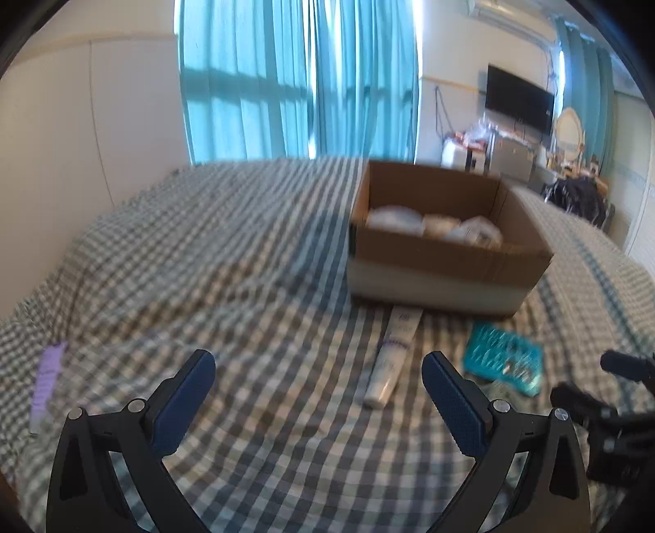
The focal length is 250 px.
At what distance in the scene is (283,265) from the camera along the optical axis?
30.1cm

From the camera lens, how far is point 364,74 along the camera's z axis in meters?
1.63

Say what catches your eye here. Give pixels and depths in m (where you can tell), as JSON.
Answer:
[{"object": "brown cardboard box", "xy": [446, 263], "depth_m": 0.208}, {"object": "purple strip", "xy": [49, 377]}, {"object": "TV", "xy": [519, 103]}, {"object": "white tube", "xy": [390, 357], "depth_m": 0.212}, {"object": "teal packet", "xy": [503, 357], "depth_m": 0.204}, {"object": "checked bedspread", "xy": [204, 267], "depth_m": 0.304}]

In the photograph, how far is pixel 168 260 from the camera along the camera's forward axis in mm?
334

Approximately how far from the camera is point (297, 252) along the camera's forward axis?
12.83 inches

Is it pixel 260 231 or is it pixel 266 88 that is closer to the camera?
pixel 260 231

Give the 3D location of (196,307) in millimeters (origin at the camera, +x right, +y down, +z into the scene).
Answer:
(-140, 31, 265)

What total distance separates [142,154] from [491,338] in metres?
0.82

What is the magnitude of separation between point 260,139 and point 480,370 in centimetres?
138.7

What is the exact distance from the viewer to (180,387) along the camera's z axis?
0.230 feet

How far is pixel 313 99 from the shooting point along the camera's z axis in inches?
70.61

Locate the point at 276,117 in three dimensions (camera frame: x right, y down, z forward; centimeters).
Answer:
(-24.5, -96.5, 125.2)

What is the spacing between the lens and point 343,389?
20.3 cm

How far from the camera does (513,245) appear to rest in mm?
254

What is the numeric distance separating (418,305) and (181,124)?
2.707ft

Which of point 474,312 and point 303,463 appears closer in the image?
point 303,463

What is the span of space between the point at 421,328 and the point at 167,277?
0.32 metres

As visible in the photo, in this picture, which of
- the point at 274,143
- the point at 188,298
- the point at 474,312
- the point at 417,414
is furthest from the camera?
the point at 274,143
